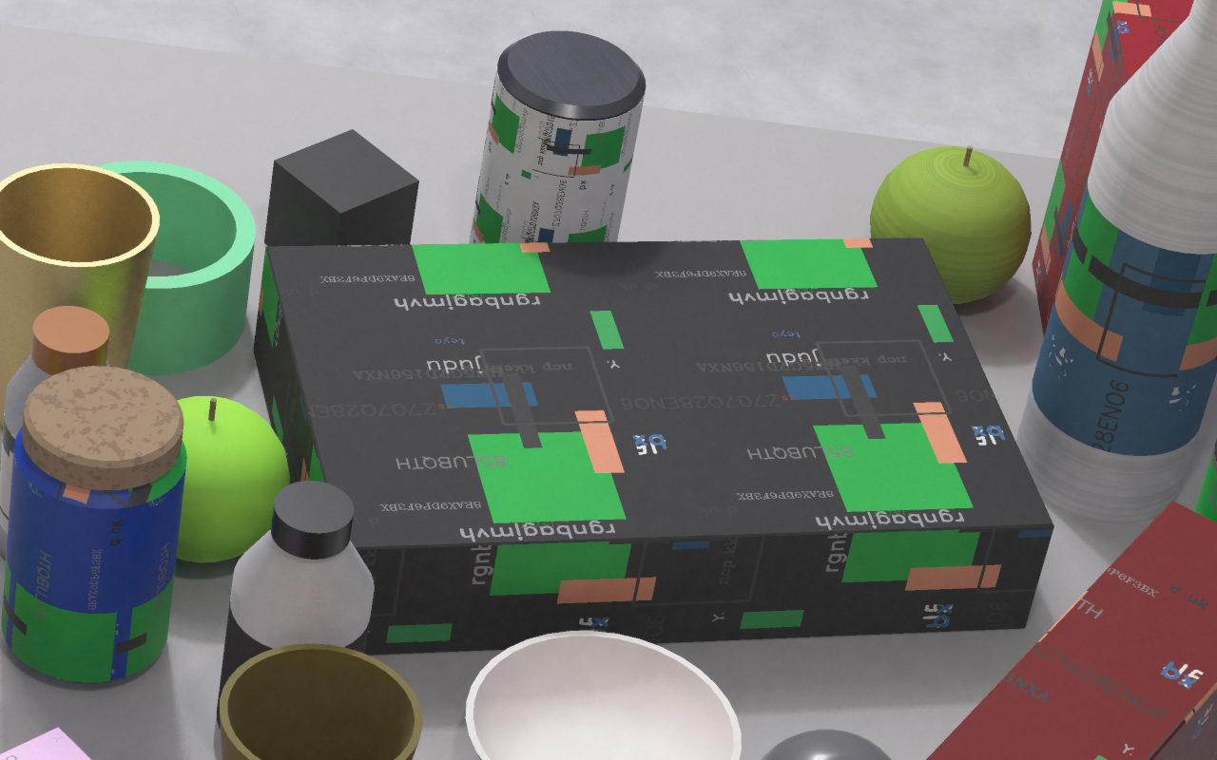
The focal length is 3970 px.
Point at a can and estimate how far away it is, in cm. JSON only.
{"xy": [558, 142], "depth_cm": 172.5}
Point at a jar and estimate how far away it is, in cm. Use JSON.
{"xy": [93, 524], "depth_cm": 150.9}
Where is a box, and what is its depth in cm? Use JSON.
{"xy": [651, 439], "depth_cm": 164.7}
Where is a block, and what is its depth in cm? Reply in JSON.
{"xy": [340, 196], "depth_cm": 176.8}
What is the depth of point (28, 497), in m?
1.51
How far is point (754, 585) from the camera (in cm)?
162.7
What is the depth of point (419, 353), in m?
1.67
